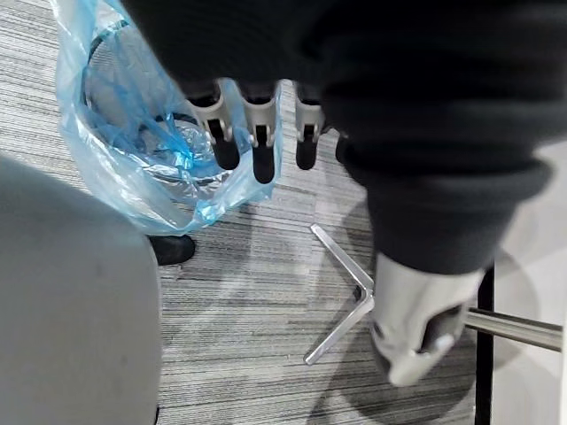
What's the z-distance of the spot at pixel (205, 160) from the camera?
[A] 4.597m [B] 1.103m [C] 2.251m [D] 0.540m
D
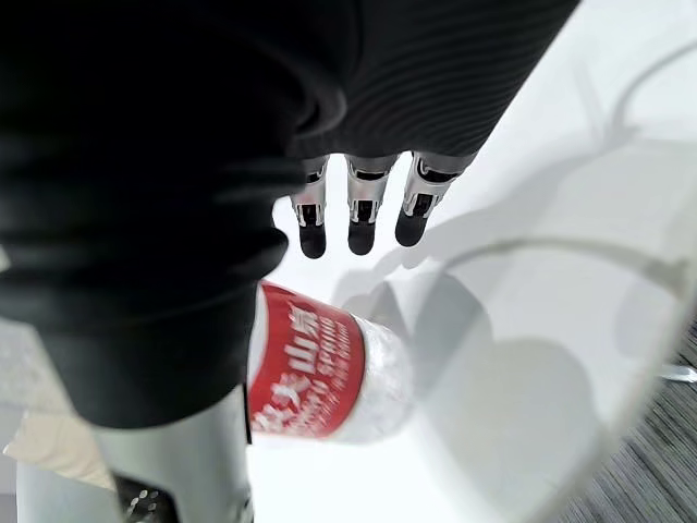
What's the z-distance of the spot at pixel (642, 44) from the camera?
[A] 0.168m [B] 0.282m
A
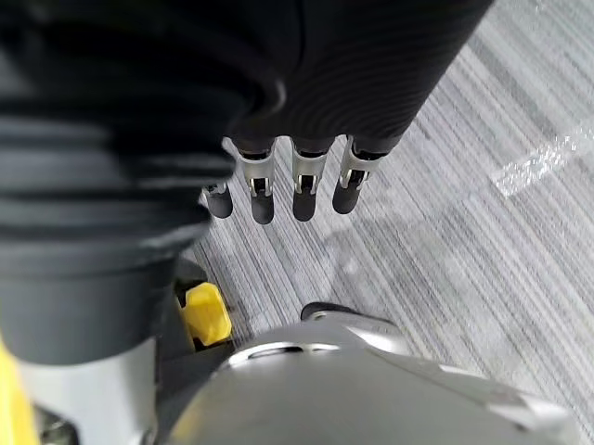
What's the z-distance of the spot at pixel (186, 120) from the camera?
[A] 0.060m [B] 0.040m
B
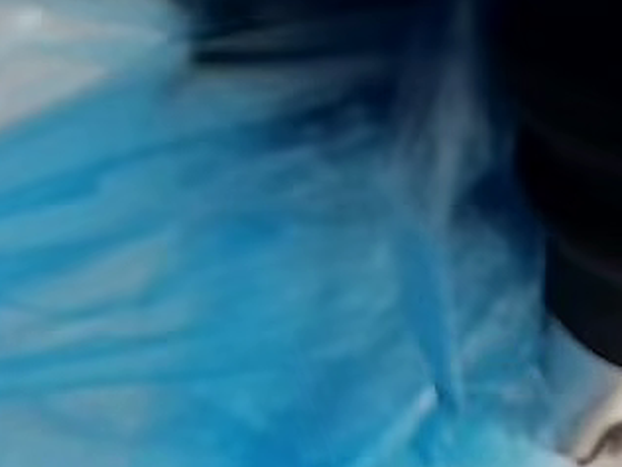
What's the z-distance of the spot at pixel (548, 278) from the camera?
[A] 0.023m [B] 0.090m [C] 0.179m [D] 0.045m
B
